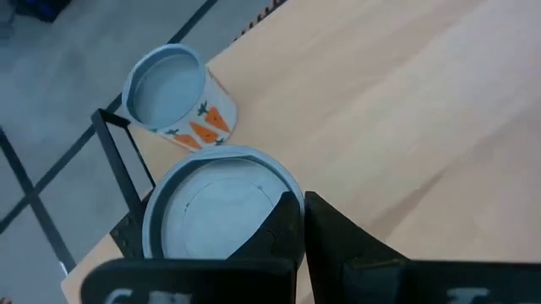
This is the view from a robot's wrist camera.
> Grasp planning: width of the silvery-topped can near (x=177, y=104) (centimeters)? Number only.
5.7
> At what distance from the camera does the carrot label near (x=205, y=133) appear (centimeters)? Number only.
20.2
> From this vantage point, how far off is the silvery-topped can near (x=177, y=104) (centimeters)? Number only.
19.3
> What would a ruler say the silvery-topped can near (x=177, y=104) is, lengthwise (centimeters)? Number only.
8.2
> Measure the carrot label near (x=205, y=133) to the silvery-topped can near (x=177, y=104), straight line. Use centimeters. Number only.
2.8
